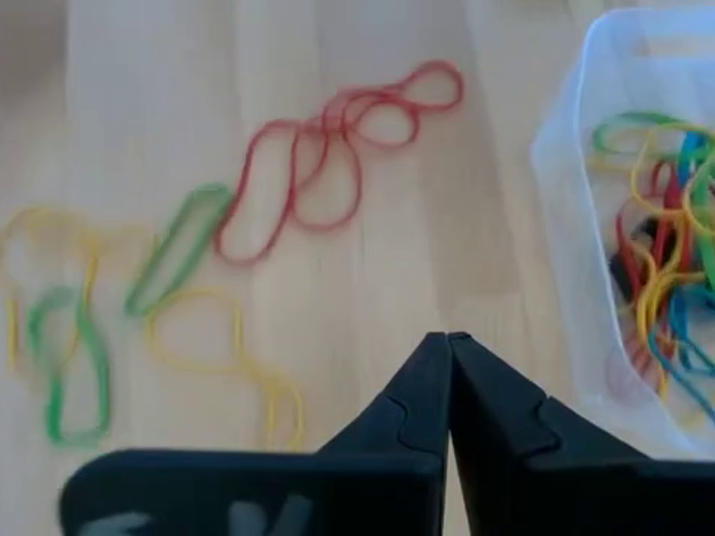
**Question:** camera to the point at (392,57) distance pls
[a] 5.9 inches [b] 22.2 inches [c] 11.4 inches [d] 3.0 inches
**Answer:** c

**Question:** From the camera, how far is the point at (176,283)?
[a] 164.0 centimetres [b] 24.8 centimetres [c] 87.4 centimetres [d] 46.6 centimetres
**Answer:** b

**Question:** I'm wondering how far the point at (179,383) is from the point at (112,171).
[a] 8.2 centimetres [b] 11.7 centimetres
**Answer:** b

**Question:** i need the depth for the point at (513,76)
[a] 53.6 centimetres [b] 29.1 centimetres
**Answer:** b

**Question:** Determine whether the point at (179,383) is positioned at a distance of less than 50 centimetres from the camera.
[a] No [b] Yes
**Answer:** b

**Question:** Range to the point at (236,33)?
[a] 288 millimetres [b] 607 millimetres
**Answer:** a

